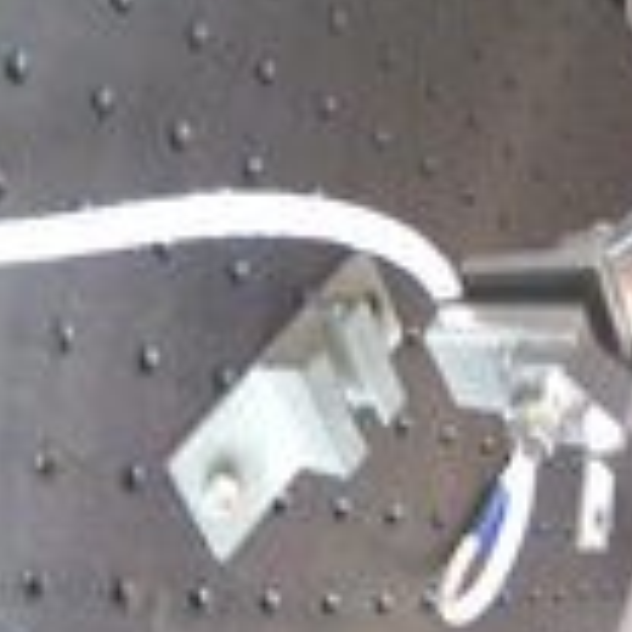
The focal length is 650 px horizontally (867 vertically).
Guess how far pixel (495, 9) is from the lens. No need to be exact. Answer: About 27 cm.
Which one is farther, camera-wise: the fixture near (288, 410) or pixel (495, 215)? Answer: pixel (495, 215)
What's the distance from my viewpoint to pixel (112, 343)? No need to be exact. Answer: Roughly 17 cm from the viewpoint.
